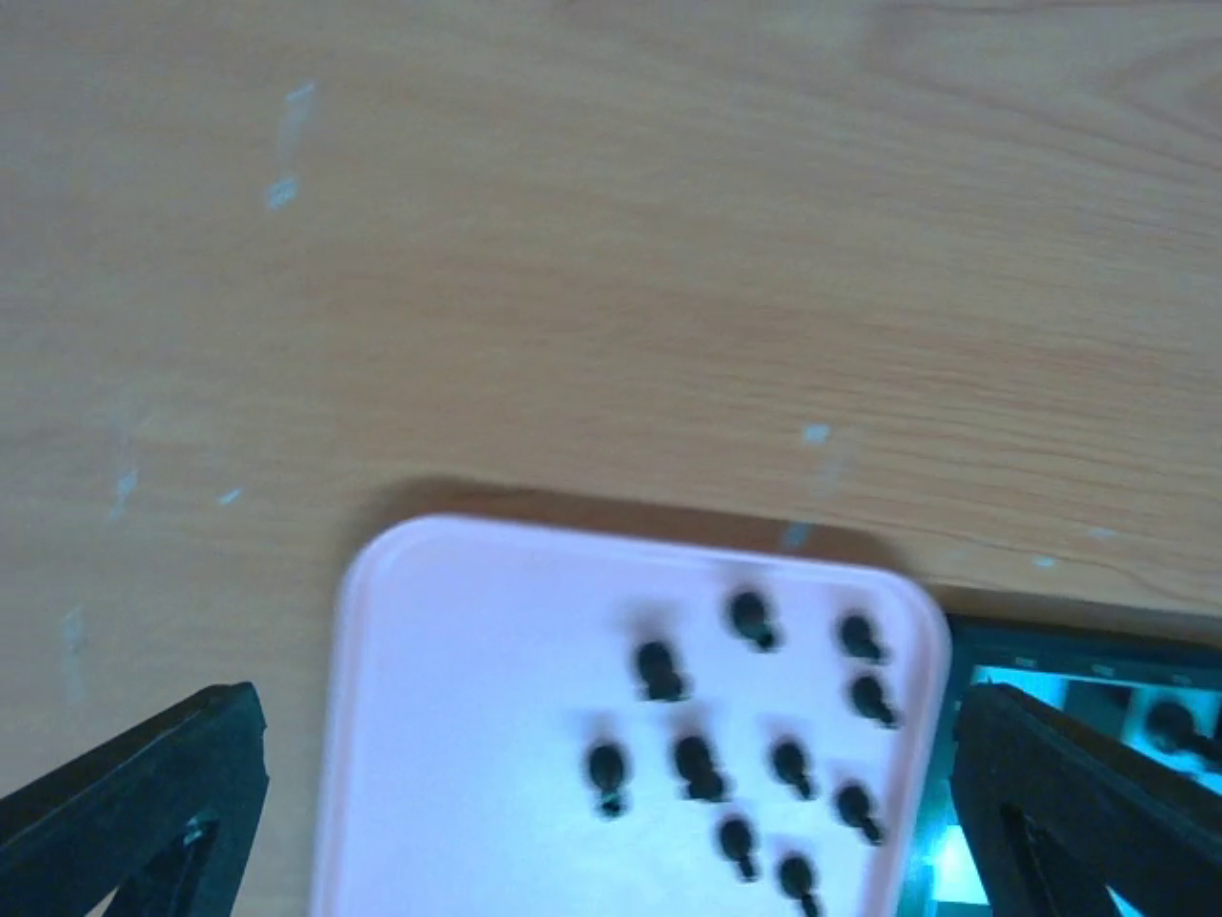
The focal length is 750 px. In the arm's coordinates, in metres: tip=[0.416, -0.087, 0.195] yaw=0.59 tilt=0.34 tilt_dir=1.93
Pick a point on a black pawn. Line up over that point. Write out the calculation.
Black pawn: pixel (854, 807)
Spot straight below the gripper: (569, 507)
Offset right in the image ≈ 0.108 m
Offset up in the image ≈ -0.118 m
Image right, in the arm's axes = (cos(yaw), sin(yaw)) = (cos(0.59), sin(0.59)) = (0.831, 0.556)
Image up, in the arm's axes = (-sin(yaw), cos(yaw)) = (-0.556, 0.831)
Move = offset right × image right + offset up × image up = 0.108 × (0.831, 0.556) + (-0.118) × (-0.556, 0.831) = (0.155, -0.038) m
New position = tip + move = (0.416, -0.087) + (0.155, -0.038) = (0.571, -0.125) m
Distance to move = √(0.155² + (-0.038)²) = 0.160 m
Lined up already (within 0.02 m)? 0.160 ≥ 0.02, so no
